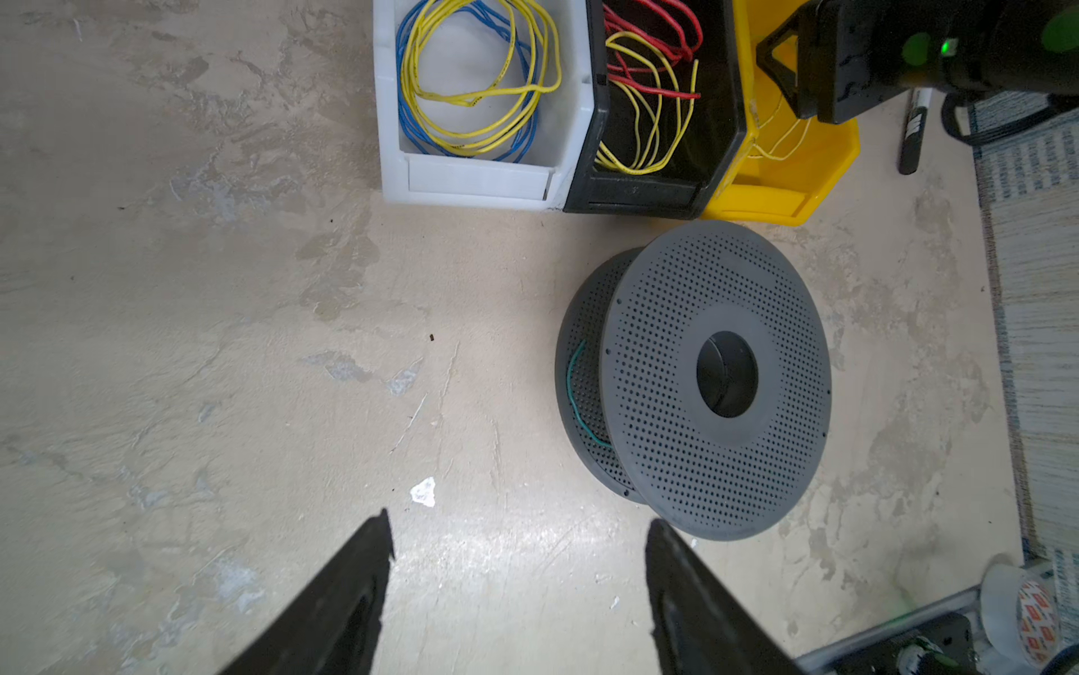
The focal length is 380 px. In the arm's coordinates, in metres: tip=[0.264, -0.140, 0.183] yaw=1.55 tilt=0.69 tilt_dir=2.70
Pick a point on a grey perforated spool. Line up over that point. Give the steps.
Grey perforated spool: at (721, 474)
Spot straight below the gripper: (433, 446)
Gap right in the picture ≈ 0.175 m
Gap up in the picture ≈ -0.015 m
Picture right, in the arm's axes = (cos(yaw), sin(yaw)) = (cos(1.55), sin(1.55)) = (0.021, 1.000)
Picture up, in the arm's axes = (-sin(yaw), cos(yaw)) = (-1.000, 0.021)
Move = gap right * picture right + gap up * picture up = 0.175 * (0.021, 1.000) + (-0.015) * (-1.000, 0.021) = (0.019, 0.175) m
Target = tip + move = (0.264, -0.140) + (0.019, 0.175) = (0.283, 0.035) m
Distance to move = sqrt(0.019^2 + 0.175^2) = 0.176 m
Lined up already (within 0.02 m)? 0.176 >= 0.02, so no
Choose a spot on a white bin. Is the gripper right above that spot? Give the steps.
White bin: at (466, 50)
Spot straight below the gripper: (433, 446)
Gap right in the picture ≈ 0.013 m
Gap up in the picture ≈ 0.267 m
Picture right, in the arm's axes = (cos(yaw), sin(yaw)) = (cos(1.55), sin(1.55)) = (0.021, 1.000)
Picture up, in the arm's axes = (-sin(yaw), cos(yaw)) = (-1.000, 0.021)
Move = gap right * picture right + gap up * picture up = 0.013 * (0.021, 1.000) + 0.267 * (-1.000, 0.021) = (-0.267, 0.019) m
Target = tip + move = (0.264, -0.140) + (-0.267, 0.019) = (-0.003, -0.121) m
Distance to move = sqrt((-0.267)^2 + 0.019^2) = 0.268 m
Lined up (within 0.02 m)? 0.268 >= 0.02, so no
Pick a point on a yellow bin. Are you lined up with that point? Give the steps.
Yellow bin: at (770, 190)
Spot straight below the gripper: (433, 446)
Gap right in the picture ≈ 0.267 m
Gap up in the picture ≈ 0.190 m
Picture right, in the arm's axes = (cos(yaw), sin(yaw)) = (cos(1.55), sin(1.55)) = (0.021, 1.000)
Picture up, in the arm's axes = (-sin(yaw), cos(yaw)) = (-1.000, 0.021)
Move = gap right * picture right + gap up * picture up = 0.267 * (0.021, 1.000) + 0.190 * (-1.000, 0.021) = (-0.184, 0.271) m
Target = tip + move = (0.264, -0.140) + (-0.184, 0.271) = (0.080, 0.131) m
Distance to move = sqrt((-0.184)^2 + 0.271^2) = 0.328 m
Lined up (within 0.02 m)? 0.328 >= 0.02, so no
